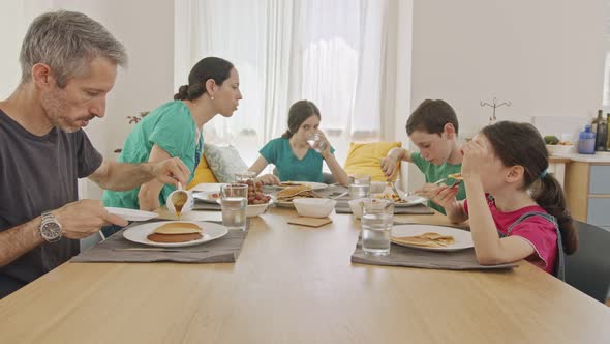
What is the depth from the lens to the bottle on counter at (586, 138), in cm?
443.8
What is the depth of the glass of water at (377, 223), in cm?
123.2
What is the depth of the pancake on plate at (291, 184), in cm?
258.0
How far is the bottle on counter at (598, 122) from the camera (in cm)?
455.5
